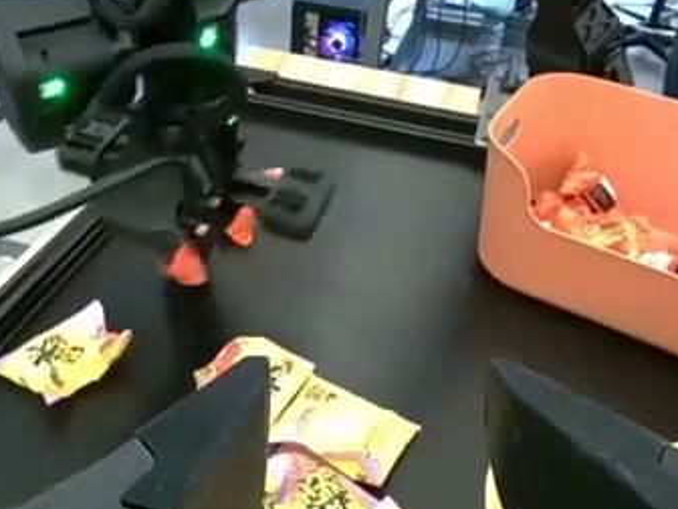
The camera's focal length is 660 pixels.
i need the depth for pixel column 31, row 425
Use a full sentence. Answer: The distance from the camera to pixel column 31, row 425 comes out to 38.7 cm.
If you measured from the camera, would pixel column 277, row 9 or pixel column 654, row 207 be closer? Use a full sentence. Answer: Out of pixel column 277, row 9 and pixel column 654, row 207, closest to the camera is pixel column 654, row 207.
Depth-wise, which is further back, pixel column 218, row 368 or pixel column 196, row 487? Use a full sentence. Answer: For pixel column 218, row 368 versus pixel column 196, row 487, the deeper object is pixel column 218, row 368.
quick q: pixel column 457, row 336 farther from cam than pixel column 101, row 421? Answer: yep
